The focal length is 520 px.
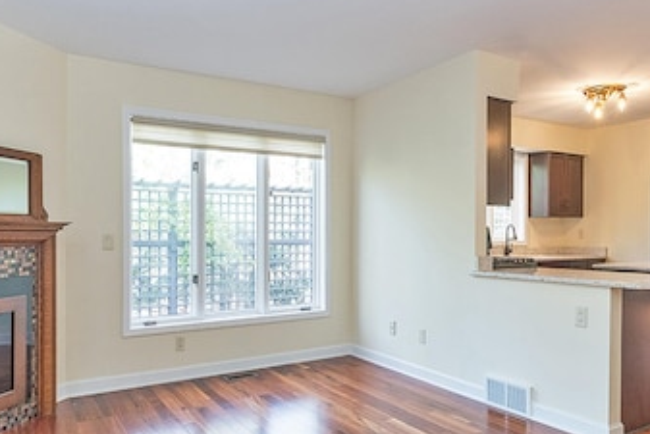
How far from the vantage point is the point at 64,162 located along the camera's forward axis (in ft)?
13.1

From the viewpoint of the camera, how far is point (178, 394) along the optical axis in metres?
3.94

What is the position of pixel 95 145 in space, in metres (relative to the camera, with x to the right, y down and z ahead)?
(-1.74, -0.52, 4.12)

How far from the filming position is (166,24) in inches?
137

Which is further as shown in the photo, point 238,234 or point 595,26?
point 238,234

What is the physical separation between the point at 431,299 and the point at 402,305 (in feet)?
1.27

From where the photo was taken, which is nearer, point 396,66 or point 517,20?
point 517,20

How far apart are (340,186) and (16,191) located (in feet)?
9.12

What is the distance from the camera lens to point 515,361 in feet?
11.4

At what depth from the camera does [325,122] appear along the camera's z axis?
5182 mm

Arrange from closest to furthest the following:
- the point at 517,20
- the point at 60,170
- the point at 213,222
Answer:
the point at 517,20, the point at 60,170, the point at 213,222

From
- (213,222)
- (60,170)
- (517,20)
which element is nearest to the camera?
(517,20)

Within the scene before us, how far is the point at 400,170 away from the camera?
15.2ft

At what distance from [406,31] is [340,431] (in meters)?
2.62

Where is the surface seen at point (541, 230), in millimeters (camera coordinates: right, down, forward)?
(2756, 192, 6551)

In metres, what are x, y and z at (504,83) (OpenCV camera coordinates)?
(1.38, -1.00, 4.05)

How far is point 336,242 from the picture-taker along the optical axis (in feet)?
17.0

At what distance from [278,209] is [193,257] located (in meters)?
0.93

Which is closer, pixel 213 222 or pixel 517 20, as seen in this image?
pixel 517 20

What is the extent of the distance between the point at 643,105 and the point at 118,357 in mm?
5581

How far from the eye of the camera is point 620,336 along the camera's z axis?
9.70ft

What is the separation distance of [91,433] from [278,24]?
2.81 metres

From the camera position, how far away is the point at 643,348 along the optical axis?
10.2 feet
